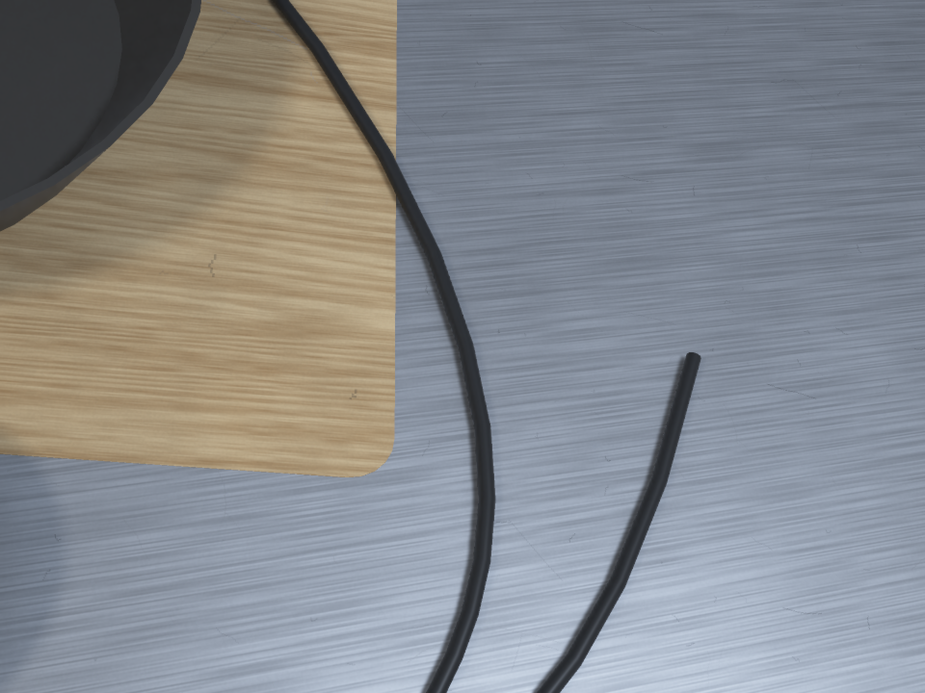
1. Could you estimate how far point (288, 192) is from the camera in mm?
432 millimeters.
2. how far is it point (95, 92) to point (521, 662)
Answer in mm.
236 millimeters.
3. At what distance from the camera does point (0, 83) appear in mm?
426 millimeters.
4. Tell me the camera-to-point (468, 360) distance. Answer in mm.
406 millimeters.
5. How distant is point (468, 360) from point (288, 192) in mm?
87 millimeters.
